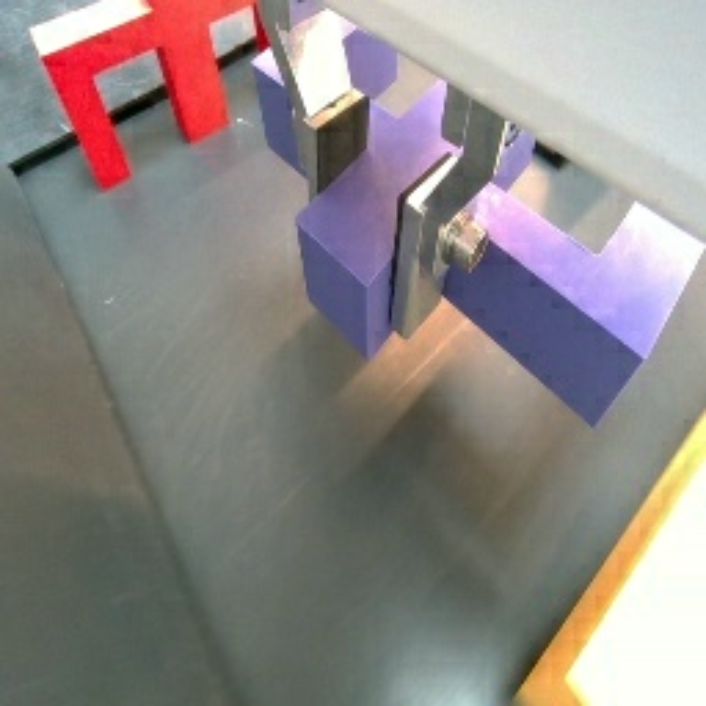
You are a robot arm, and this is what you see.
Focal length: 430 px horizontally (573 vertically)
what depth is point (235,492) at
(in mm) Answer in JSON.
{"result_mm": 186}
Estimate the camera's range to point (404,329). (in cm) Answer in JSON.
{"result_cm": 14.3}
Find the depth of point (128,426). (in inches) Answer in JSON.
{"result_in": 7.9}
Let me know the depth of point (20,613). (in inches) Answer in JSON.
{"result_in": 4.8}
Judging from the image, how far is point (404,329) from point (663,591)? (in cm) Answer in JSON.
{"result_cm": 8.8}
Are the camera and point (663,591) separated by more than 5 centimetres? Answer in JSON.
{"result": true}
